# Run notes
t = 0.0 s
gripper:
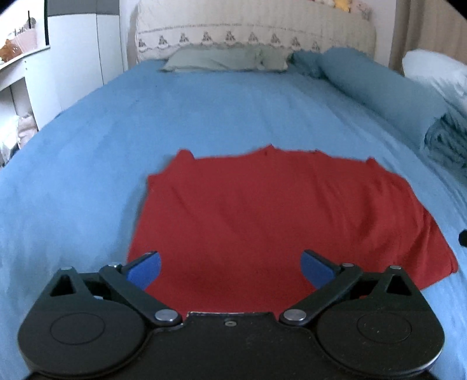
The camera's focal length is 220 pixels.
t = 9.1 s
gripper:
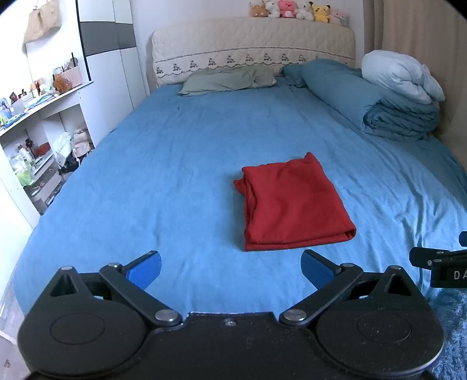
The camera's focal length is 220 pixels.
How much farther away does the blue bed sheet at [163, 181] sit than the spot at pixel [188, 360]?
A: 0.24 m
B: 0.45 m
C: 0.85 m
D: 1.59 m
B
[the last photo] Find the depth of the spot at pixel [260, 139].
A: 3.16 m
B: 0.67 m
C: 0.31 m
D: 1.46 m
B
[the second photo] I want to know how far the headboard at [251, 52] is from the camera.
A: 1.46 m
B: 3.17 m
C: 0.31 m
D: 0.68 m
A
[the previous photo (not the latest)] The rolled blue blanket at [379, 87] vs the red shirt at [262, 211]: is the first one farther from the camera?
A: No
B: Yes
B
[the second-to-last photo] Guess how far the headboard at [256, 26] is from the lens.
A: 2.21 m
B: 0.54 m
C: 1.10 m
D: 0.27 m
C
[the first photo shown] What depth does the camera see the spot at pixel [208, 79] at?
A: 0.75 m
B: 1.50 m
A
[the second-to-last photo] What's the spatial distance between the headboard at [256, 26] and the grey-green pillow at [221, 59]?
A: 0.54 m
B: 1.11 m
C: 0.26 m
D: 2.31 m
A
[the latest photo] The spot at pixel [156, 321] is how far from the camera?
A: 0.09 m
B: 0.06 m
B
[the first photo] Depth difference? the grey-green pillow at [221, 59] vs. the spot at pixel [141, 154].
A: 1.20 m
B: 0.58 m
B
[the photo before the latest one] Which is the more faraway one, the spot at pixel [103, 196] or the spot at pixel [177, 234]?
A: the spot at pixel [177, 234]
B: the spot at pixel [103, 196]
B
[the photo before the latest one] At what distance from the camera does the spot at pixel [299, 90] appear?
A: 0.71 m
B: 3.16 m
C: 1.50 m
A
